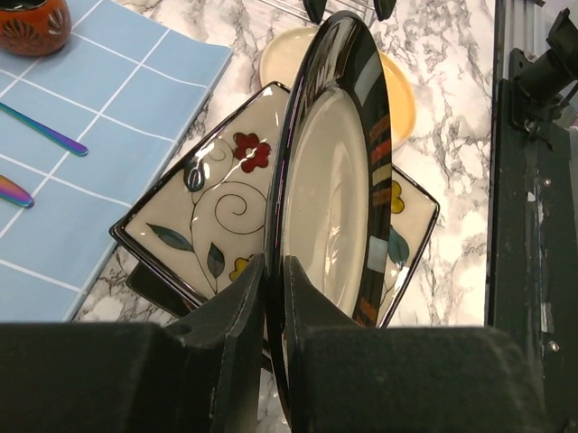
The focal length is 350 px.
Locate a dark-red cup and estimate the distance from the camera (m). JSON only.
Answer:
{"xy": [32, 23], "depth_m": 0.323}

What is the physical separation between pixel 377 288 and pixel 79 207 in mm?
265

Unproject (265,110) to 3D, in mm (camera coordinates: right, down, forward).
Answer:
(-25, -105, 336)

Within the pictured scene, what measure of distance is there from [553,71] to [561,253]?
27.8 cm

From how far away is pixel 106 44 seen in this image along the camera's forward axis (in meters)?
0.392

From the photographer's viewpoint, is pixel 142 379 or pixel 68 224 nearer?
pixel 142 379

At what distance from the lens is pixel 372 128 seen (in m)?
0.246

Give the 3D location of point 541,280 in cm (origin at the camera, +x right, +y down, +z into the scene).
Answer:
(30.9, 7.3, 43.2)

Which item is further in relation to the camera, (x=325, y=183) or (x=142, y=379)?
(x=325, y=183)

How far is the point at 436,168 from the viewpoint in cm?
46.2

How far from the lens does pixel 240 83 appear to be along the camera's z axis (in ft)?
1.397

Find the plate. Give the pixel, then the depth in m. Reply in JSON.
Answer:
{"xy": [330, 179], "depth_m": 0.216}

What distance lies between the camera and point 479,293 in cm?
40.0

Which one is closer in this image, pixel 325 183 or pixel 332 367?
pixel 332 367

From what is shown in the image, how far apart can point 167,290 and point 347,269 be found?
0.145 m

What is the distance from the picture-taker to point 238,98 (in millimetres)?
415

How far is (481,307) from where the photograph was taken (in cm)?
39.4

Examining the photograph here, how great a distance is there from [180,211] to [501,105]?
20.93 inches

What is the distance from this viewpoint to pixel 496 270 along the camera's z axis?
0.421 meters
